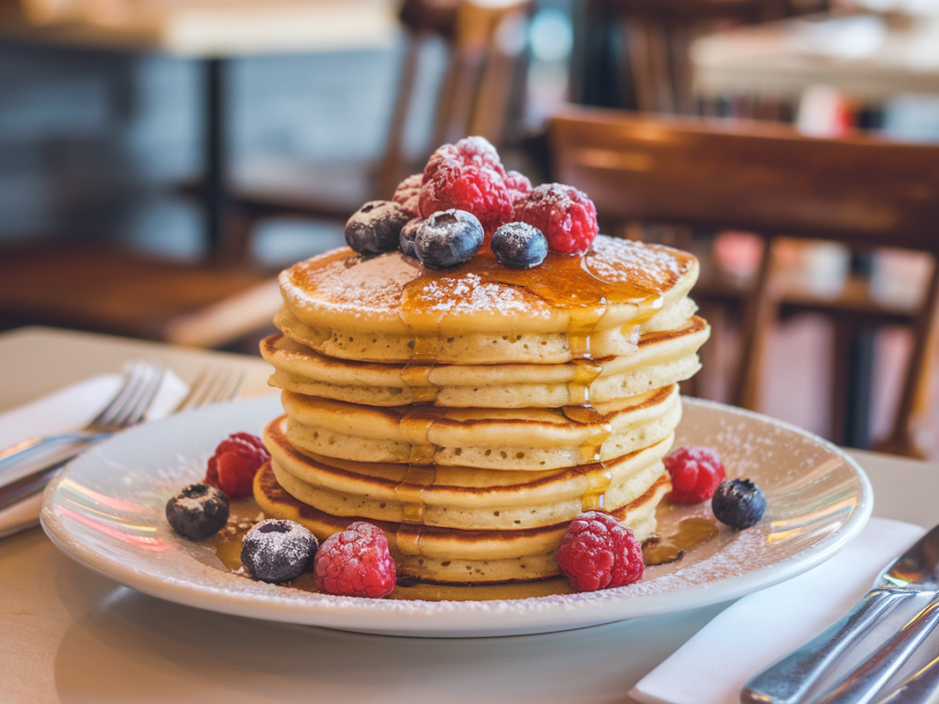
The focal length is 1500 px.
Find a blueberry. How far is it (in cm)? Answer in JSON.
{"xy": [278, 550], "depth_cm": 40.5}
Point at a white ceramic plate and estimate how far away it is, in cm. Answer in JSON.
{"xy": [194, 577], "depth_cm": 39.2}
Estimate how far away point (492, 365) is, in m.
0.417
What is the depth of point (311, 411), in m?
0.437
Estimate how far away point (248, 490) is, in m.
0.476
